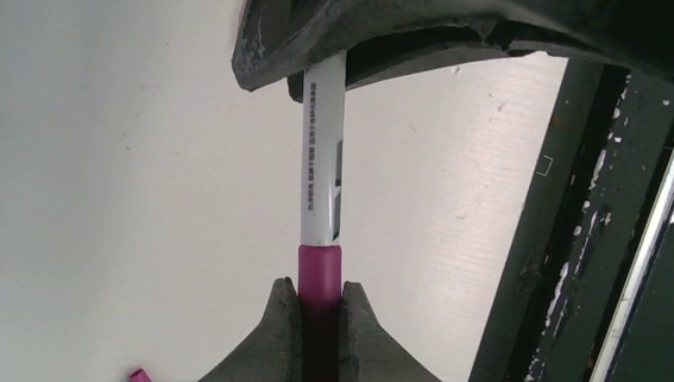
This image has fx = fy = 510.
Estimate the camera's range to the surface at (337, 243). 0.129 m
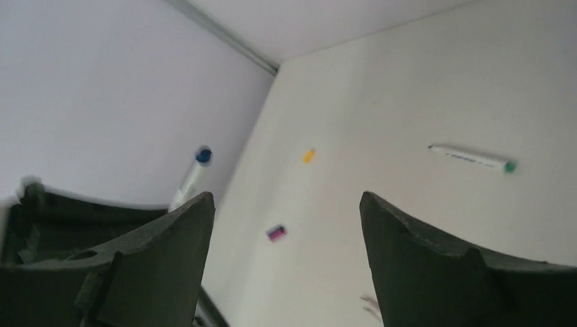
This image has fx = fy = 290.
Estimate the camera's range to the surface at (303, 148). 0.672 m
